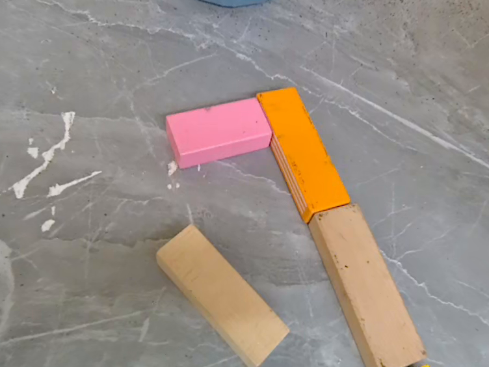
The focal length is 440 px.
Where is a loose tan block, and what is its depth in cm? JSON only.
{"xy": [221, 295], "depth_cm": 22.1}
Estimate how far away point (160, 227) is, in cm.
24.7
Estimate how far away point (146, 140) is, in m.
0.27
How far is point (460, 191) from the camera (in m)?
0.30
